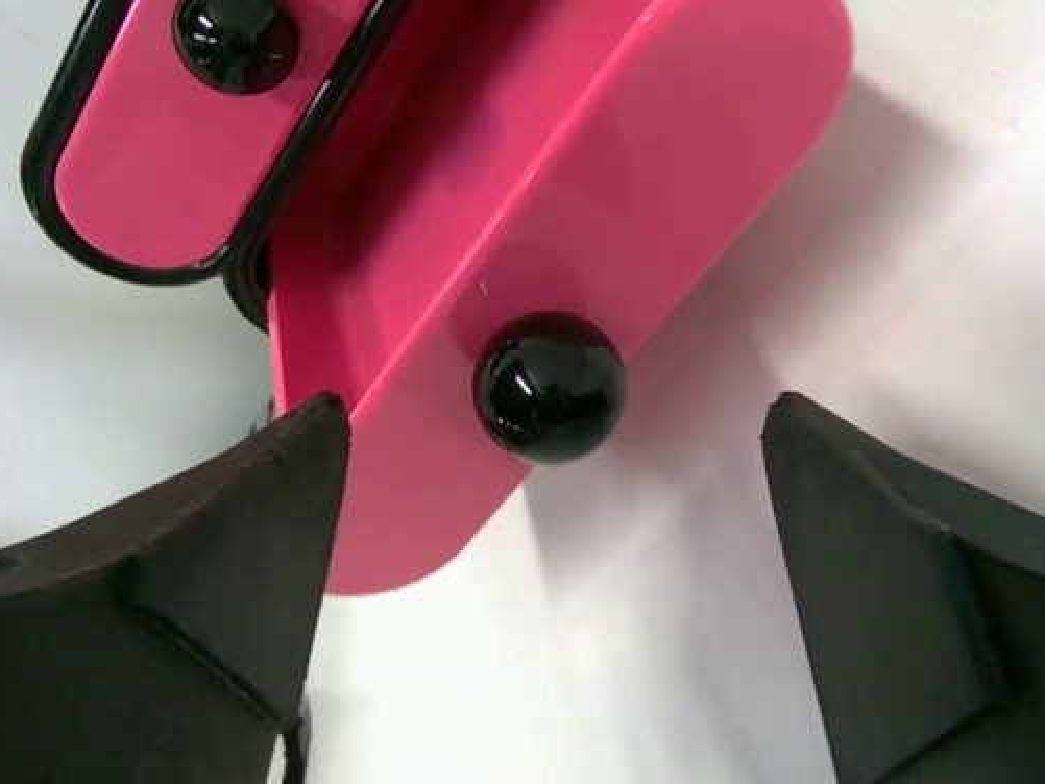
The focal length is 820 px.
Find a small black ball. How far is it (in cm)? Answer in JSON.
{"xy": [549, 382], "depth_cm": 15.2}
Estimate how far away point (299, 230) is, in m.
0.312
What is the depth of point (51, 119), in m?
0.225
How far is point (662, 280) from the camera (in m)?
0.167
